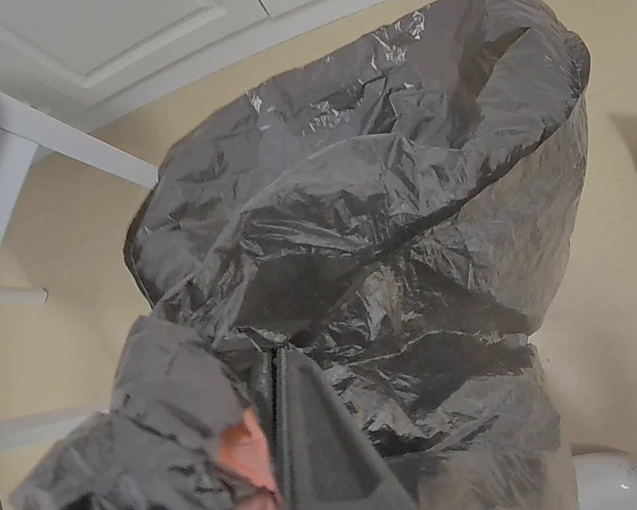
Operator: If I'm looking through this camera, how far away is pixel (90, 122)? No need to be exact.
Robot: 0.64m
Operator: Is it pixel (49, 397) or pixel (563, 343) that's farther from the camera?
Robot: Pixel (49, 397)
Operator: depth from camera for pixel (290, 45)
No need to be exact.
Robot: 0.57m
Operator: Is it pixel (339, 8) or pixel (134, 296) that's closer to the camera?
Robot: Pixel (339, 8)
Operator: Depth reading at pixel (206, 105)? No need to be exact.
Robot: 0.60m
